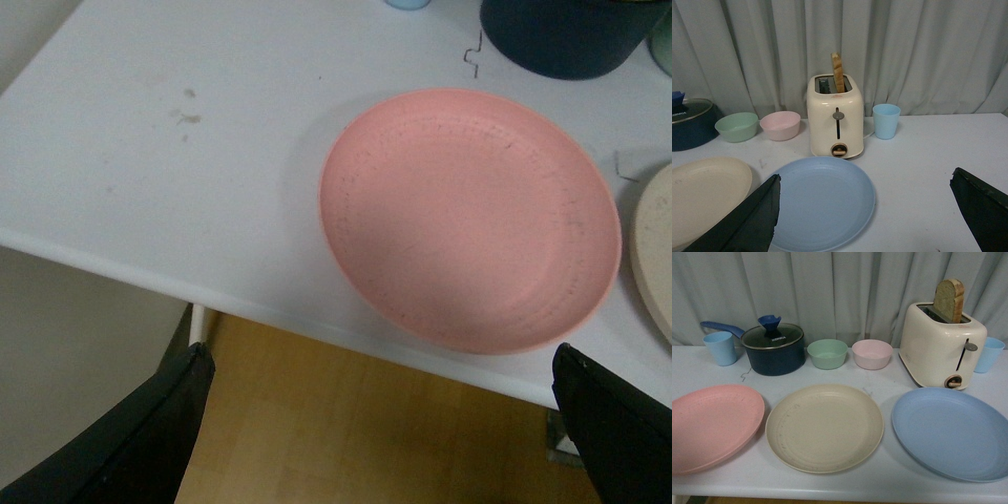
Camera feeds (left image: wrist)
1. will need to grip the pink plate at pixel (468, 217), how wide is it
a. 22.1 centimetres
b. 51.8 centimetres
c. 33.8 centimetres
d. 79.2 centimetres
a. 22.1 centimetres
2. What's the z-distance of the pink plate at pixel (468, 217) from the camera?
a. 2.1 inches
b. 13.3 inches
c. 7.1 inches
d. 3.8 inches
b. 13.3 inches
